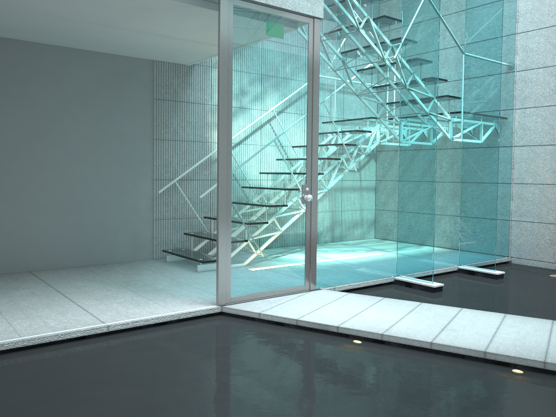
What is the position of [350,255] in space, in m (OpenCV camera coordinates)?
(0.58, 0.38, 4.21)

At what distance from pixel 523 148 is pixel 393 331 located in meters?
3.52

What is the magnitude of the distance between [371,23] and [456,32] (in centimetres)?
118

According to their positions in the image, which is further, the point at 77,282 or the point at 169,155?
the point at 169,155

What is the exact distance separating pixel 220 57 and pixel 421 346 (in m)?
2.14

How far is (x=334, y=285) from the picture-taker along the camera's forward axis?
4.12 metres

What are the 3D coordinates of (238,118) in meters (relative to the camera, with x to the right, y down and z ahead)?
(-0.26, -0.61, 3.49)

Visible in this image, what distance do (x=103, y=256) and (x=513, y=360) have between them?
12.3ft

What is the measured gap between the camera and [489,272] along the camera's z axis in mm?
4814

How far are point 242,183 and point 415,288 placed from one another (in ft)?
5.92

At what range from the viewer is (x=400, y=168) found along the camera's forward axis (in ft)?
14.7

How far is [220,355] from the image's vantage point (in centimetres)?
271

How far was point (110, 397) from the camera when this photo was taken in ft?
7.21

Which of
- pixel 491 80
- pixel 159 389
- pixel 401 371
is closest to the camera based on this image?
pixel 159 389

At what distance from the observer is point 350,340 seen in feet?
9.79

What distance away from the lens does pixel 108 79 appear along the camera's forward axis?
4919 millimetres

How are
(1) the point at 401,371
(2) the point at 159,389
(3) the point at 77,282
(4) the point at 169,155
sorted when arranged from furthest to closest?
(4) the point at 169,155 > (3) the point at 77,282 > (1) the point at 401,371 > (2) the point at 159,389

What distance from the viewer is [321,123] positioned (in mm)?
3934

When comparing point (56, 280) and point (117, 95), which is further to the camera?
point (117, 95)

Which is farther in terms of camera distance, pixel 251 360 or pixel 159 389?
pixel 251 360

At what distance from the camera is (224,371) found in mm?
2499

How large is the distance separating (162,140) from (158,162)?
233 mm

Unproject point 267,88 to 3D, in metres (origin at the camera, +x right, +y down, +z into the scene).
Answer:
(-0.07, -0.84, 3.62)
